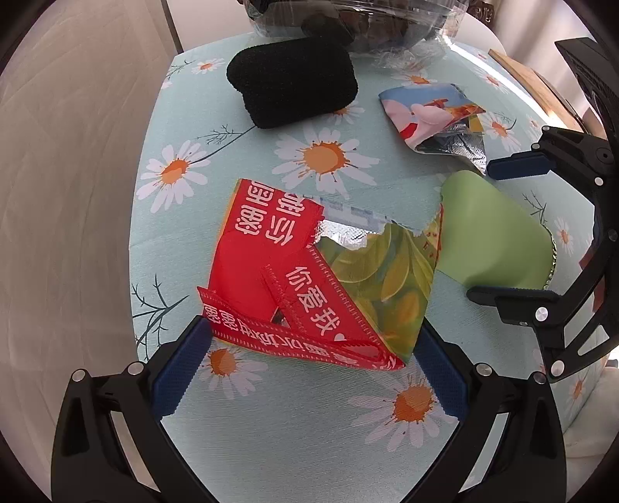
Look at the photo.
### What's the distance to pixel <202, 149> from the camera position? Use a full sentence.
Measured from the camera, pixel <202, 149> is 5.8 inches away.

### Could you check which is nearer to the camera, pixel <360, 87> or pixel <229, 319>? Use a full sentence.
Depth-wise, of pixel <360, 87> and pixel <229, 319>, the nearer is pixel <229, 319>.

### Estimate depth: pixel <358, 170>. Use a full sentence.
From where the picture was taken, pixel <358, 170> is about 5.5 inches away.

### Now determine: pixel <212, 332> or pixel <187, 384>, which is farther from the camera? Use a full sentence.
Between pixel <212, 332> and pixel <187, 384>, the object deeper in the scene is pixel <212, 332>.

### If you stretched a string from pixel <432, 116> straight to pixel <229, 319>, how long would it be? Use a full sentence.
The distance separating pixel <432, 116> and pixel <229, 319> is roughly 7.0 inches.

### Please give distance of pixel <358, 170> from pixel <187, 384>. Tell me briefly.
Straight-line distance, pixel <358, 170> to pixel <187, 384>: 5.8 inches.

